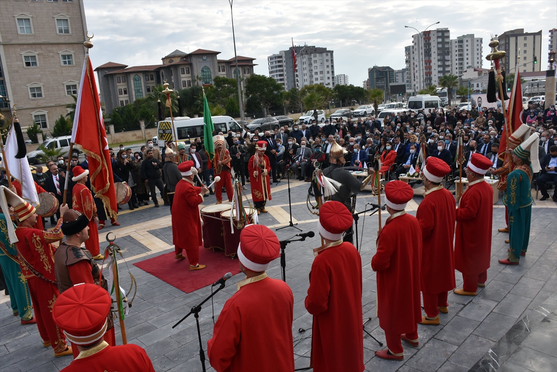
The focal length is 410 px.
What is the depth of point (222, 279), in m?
3.539
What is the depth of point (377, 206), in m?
5.496
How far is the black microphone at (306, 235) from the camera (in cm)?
444.5
